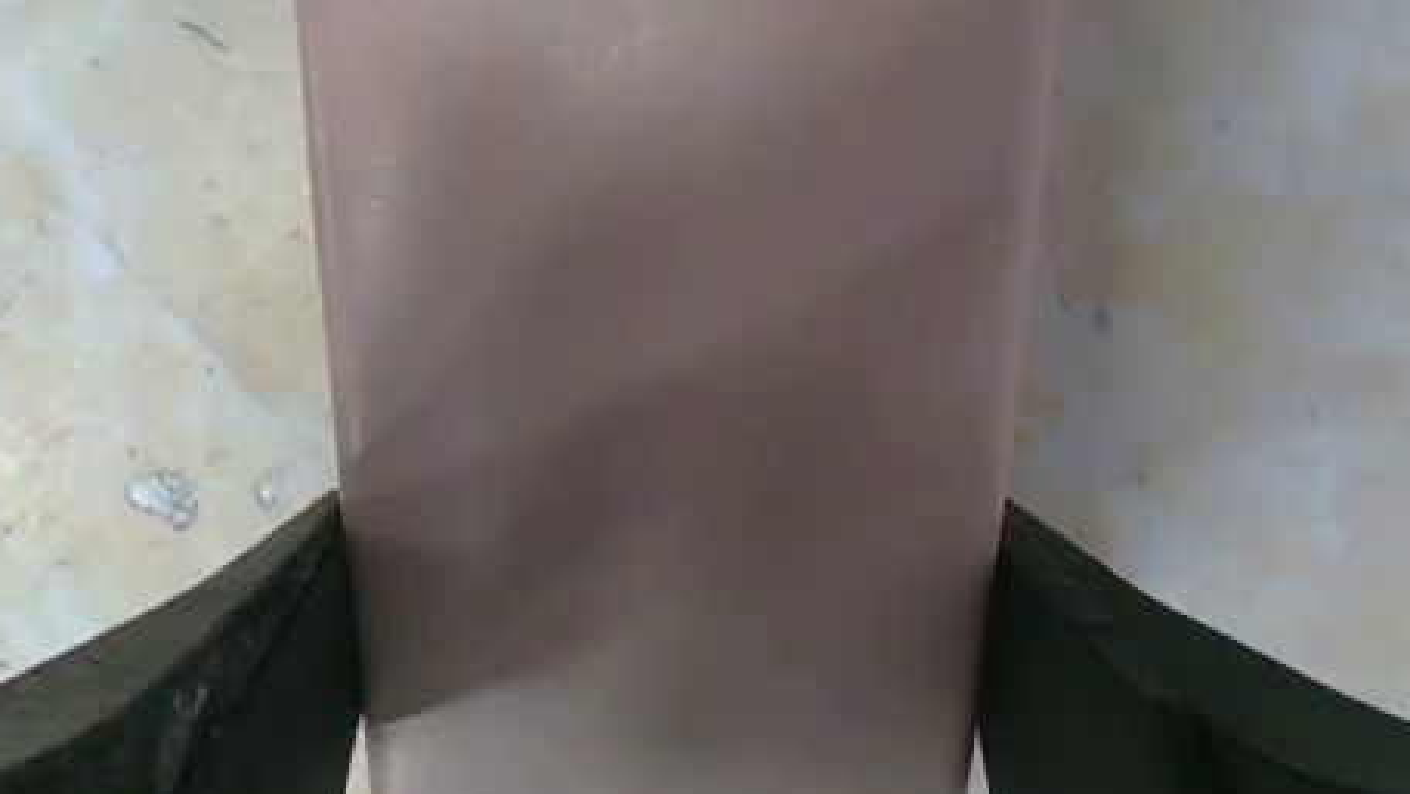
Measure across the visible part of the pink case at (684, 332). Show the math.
Actual span ≈ 6.4 cm
Opposite edges: (329, 332), (1025, 332)
Span in the image = 1025 - 329 = 696 px
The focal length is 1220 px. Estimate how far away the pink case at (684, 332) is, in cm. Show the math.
Distance = focal length * actual span / span in the image = 1220 * 6.4 / 696 = 11.2 cm
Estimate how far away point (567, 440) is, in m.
0.113
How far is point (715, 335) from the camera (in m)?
0.109
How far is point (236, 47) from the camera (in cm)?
13.8
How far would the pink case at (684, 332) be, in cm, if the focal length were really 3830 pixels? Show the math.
Distance = focal length * actual span / span in the image = 3830 * 6.4 / 696 = 35.2 cm
